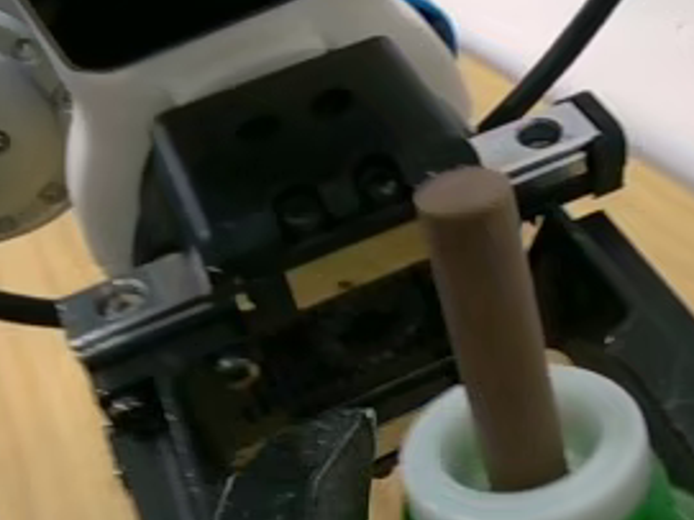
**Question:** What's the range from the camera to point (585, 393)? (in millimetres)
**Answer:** 81mm

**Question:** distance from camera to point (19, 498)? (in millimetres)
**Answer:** 369mm

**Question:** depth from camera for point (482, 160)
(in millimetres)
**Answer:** 123mm

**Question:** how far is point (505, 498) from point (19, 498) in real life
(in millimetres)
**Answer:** 326mm

